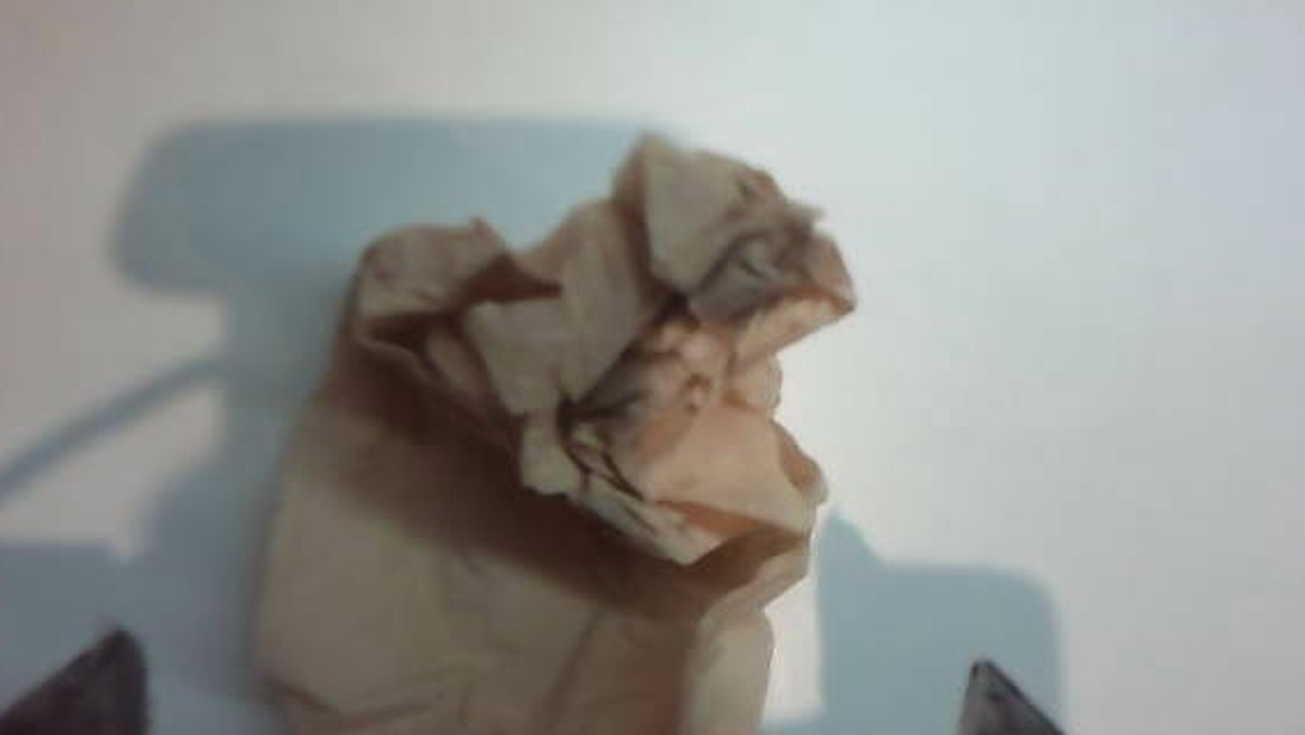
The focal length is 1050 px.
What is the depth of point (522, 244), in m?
0.155
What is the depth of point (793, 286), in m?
0.110
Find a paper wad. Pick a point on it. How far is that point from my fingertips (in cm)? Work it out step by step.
Where the fingertips would meet: at (549, 666), depth ≈ 9.6 cm
Paper wad: at (492, 501), depth ≈ 14.1 cm
Forward = object depth − fingertip depth = 14.1 − 9.6 = 4.5 cm
Right of the fingertips ≈ -1.2 cm
Down from the fingertips ≈ -0.4 cm
Straight-line distance = √(forward² + right² + down²) = √(4.5² + (-1.2)² + (-0.4)²) = 4.7 cm
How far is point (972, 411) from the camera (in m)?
0.155
